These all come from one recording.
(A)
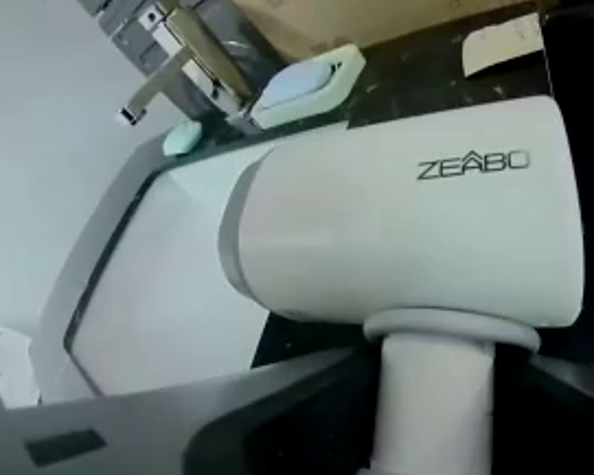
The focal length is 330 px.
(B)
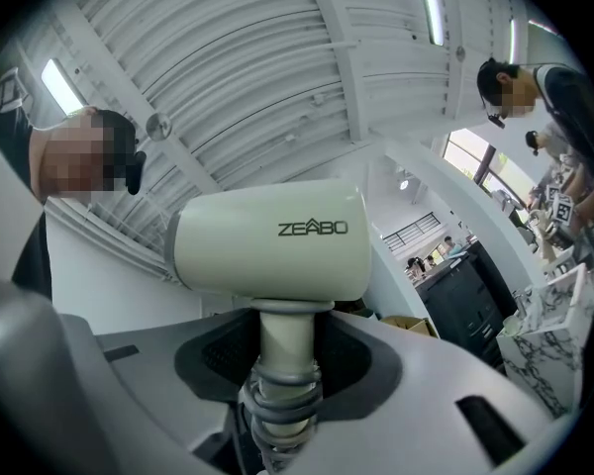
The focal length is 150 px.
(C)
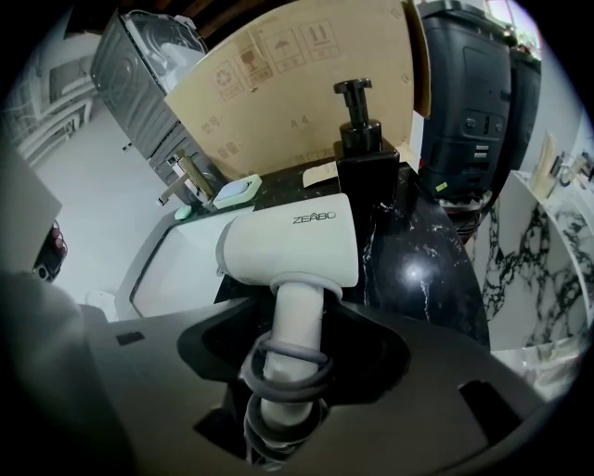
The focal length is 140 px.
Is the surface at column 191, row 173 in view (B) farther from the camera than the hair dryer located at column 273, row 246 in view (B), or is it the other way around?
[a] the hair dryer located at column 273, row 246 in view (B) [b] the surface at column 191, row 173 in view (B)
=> b
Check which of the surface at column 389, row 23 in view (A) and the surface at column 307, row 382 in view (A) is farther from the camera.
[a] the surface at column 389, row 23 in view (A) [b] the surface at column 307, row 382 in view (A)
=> a
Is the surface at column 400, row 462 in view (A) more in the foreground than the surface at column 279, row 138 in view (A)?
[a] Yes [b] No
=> a
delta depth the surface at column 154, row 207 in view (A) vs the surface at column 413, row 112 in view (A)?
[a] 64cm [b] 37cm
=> b
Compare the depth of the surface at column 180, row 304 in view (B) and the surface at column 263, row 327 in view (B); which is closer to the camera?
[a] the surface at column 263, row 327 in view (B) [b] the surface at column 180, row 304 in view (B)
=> a
